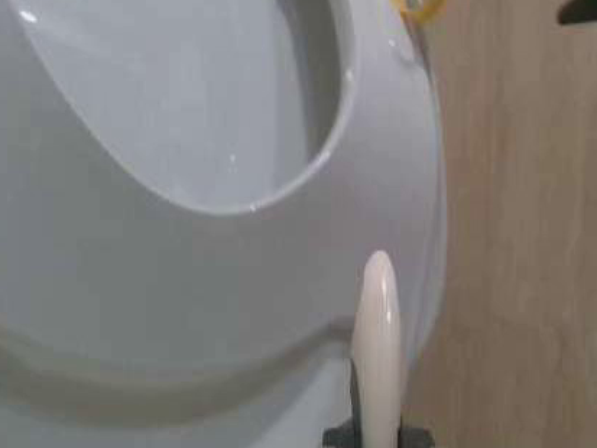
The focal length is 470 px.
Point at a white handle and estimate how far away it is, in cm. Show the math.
Pixel: (378, 333)
Edge pixels: (355, 374), (401, 372)
Apparent size = √((401 − 355)² + (374 − 372)²) = 46 px
Real size ≈ 1.8 cm
Distance from the camera = focal length × real size / apparent size = 470 × 1.8 / 46 = 18.4 cm
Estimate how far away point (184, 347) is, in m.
0.238
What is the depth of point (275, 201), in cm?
25.3
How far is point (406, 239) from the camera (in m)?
0.327
